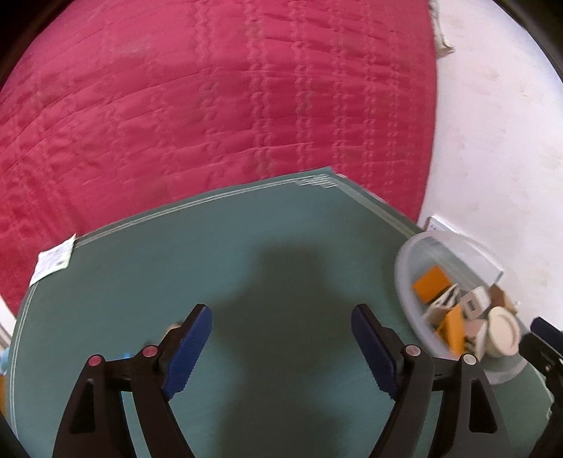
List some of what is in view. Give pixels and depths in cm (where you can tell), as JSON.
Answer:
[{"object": "paper label", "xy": [53, 259]}, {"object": "red quilted bedspread", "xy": [211, 106], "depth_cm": 33.9}]

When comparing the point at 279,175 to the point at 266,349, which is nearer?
the point at 266,349

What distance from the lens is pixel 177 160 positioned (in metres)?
0.374

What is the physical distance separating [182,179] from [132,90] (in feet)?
0.736

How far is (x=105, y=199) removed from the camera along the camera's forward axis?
1.101 ft

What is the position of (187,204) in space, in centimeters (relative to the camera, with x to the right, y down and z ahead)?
(-19.0, -8.6, 39.7)

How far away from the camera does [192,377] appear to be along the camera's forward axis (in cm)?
15.4

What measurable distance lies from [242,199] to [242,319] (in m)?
0.254

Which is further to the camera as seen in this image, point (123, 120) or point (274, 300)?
point (123, 120)

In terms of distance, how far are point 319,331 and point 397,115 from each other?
632 mm

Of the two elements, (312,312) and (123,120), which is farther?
(123,120)

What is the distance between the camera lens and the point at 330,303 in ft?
0.711

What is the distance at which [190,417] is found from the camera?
0.125 meters

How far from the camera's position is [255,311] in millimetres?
213

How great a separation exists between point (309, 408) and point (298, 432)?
0.91 inches

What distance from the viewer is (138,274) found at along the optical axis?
25.1cm

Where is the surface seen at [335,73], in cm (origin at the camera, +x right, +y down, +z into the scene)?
(12.2, -40.5, 37.5)

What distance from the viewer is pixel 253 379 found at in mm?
157
